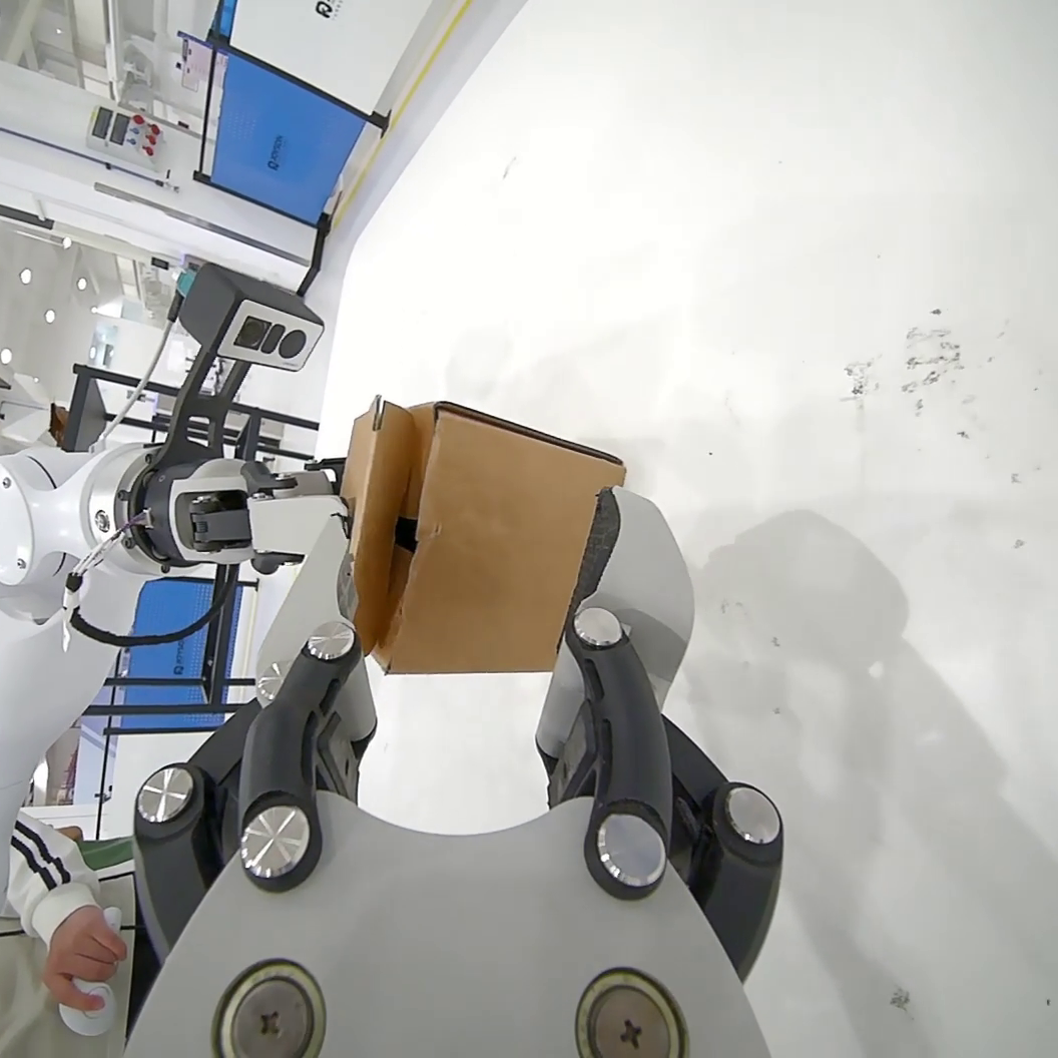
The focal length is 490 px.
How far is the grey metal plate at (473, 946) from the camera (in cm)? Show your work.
Real size ≈ 5.6 cm
Edge pixels: (188, 926), (708, 926)
Size in the image = 708 - 188 = 520 px
Depth = focal length × real size / size in the image = 490 × 5.6 / 520 = 5.3 cm
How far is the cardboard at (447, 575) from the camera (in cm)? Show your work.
Real size ≈ 8.1 cm
Edge pixels: (416, 672), (499, 420)
Size in the image = √((499 - 416)² + (672 - 420)²) = 265 px
Depth = focal length × real size / size in the image = 490 × 8.1 / 265 = 15.0 cm
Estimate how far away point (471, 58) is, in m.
1.996
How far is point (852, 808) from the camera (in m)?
0.103
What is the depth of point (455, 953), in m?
0.050
